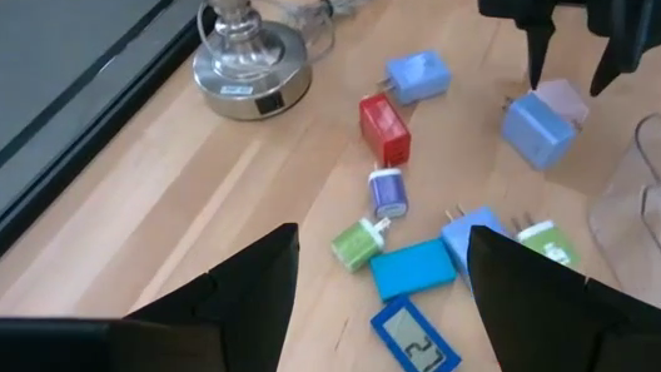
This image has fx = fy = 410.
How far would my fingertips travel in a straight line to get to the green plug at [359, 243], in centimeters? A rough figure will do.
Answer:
22 cm
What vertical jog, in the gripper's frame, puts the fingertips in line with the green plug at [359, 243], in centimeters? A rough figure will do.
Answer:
11 cm down
